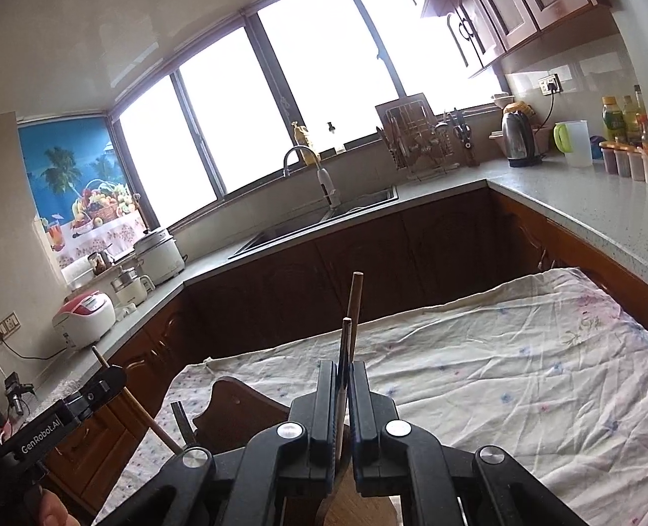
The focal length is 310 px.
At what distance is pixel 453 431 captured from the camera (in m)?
0.258

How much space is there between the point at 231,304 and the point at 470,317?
1199 mm

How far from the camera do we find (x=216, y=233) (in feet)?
6.408

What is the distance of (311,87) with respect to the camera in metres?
1.669

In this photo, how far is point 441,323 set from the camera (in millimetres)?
420

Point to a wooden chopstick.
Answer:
(355, 308)

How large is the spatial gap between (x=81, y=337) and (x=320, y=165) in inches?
58.22

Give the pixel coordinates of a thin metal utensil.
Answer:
(343, 347)

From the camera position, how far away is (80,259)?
139.4cm

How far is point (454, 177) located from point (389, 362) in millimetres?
1044

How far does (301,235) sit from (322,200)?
0.547 meters

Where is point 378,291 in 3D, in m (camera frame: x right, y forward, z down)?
(0.223, 1.250, 0.117)

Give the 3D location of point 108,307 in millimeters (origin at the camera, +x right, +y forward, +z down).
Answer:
(-998, 1157, 178)

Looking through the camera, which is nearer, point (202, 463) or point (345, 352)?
point (202, 463)

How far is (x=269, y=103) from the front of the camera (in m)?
1.757

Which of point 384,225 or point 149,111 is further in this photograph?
point 149,111

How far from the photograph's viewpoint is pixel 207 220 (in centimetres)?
193.9

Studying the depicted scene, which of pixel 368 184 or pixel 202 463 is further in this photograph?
pixel 368 184

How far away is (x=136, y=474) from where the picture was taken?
1.105 feet
